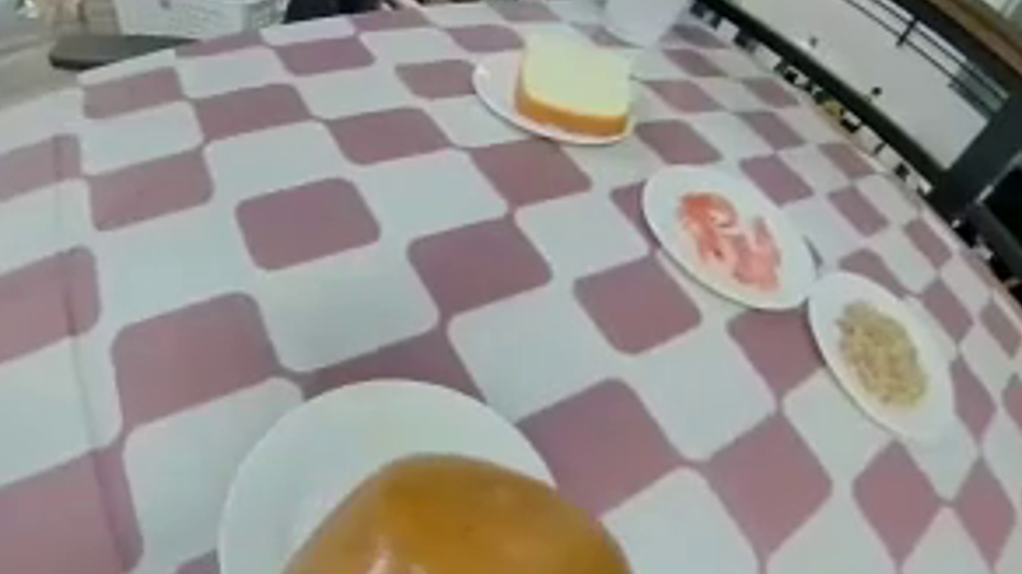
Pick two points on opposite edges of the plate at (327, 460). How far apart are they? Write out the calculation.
True size ≈ 13.5 cm
Edge pixels: (222, 523), (494, 411)
Size in pixels = √((494 - 222)² + (523 - 411)²) = 294 px
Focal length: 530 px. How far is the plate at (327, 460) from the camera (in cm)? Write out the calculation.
Distance = focal length · true size / size in pixels = 530 · 13.5 / 294 = 24.3 cm
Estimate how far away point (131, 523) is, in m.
0.21
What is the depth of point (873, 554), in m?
0.26
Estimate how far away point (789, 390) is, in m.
0.31
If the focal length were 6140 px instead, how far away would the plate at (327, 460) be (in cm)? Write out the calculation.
Distance = focal length · true size / size in pixels = 6140 · 13.5 / 294 = 281.9 cm
